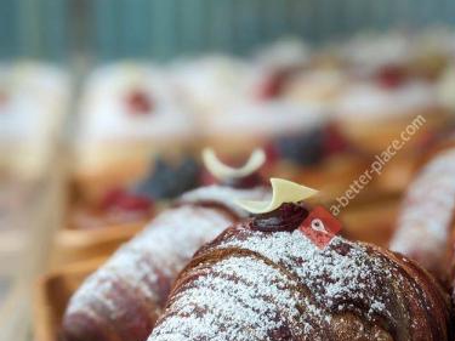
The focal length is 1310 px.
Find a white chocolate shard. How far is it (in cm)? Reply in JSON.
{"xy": [278, 197], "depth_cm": 50.1}
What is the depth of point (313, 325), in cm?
47.4
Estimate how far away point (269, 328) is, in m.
0.470
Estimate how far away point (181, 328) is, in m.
0.474
